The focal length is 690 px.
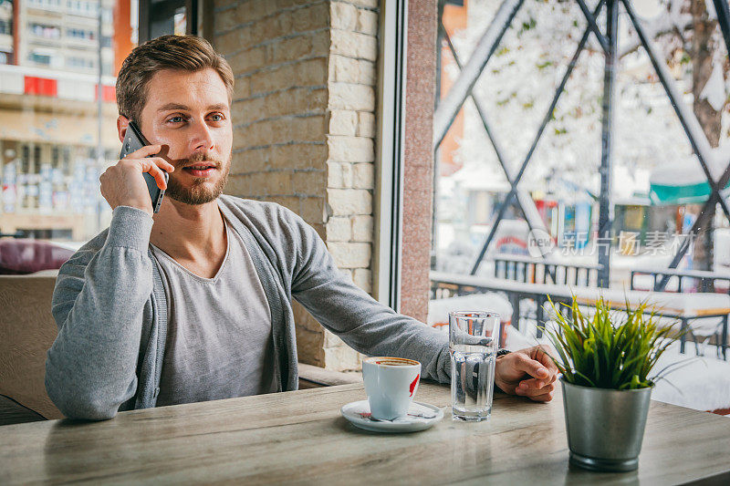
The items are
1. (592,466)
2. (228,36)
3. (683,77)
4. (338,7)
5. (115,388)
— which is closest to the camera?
(592,466)

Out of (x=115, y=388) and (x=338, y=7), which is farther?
(x=338, y=7)

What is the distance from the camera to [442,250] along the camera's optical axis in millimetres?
2541

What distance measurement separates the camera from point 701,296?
176 centimetres

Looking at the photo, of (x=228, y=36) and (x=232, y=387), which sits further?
(x=228, y=36)

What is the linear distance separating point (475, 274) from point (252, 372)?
1.13 metres

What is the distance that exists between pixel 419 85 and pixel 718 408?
1.42m

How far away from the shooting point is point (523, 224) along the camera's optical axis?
2.25 metres

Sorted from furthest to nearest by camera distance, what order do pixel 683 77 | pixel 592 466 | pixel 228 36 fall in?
1. pixel 228 36
2. pixel 683 77
3. pixel 592 466

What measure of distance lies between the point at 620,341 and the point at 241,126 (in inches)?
78.4

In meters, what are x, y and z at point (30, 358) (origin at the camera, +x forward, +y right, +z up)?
(1.76, -0.86, -0.30)

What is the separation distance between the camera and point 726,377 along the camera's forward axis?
175cm

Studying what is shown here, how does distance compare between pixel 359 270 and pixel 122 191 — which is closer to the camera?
pixel 122 191

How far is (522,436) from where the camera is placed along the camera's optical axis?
0.99 metres

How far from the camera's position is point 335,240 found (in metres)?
2.27

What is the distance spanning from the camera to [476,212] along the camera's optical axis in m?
2.43

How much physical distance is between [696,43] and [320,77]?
1.11 meters

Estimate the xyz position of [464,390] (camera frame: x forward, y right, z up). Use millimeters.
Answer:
(1050, 153, -226)

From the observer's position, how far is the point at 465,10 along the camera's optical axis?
244 centimetres

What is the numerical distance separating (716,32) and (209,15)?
6.03 feet

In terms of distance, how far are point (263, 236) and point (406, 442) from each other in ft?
2.64

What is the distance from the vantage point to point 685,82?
178 cm

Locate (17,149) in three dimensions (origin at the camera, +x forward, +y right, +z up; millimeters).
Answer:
(2920, -1477, 400)
